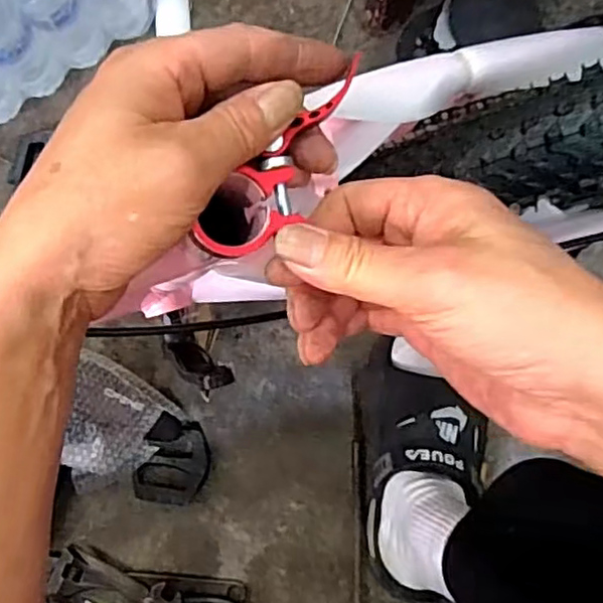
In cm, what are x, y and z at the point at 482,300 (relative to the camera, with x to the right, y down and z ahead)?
(5.8, 0.0, 23.1)

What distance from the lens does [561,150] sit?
32.9 cm

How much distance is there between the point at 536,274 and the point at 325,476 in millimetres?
533

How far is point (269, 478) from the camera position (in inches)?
28.55

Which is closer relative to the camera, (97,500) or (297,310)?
(297,310)

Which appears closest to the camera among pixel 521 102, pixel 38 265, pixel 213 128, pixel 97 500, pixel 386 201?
pixel 38 265

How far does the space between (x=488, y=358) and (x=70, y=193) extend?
15.3 cm

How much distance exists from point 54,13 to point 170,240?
516mm

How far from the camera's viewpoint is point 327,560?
714mm

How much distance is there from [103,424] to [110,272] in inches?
17.29

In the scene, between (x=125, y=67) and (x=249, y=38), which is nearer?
(x=125, y=67)

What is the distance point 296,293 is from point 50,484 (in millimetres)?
128

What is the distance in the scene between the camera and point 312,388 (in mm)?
737

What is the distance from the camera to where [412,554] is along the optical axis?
61.3cm

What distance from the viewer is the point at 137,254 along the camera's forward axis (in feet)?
0.726

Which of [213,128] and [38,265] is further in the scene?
[213,128]

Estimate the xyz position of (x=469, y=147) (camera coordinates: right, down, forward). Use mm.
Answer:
(80, -77, 346)

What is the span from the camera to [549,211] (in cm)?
47.3

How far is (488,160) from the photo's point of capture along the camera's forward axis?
340 millimetres

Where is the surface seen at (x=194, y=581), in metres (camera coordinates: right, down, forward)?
(-0.121, 0.308, 0.699)

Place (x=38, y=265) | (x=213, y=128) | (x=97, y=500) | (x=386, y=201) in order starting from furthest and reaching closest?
(x=97, y=500), (x=386, y=201), (x=213, y=128), (x=38, y=265)

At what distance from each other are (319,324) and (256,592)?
0.535 metres

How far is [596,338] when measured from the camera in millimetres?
230
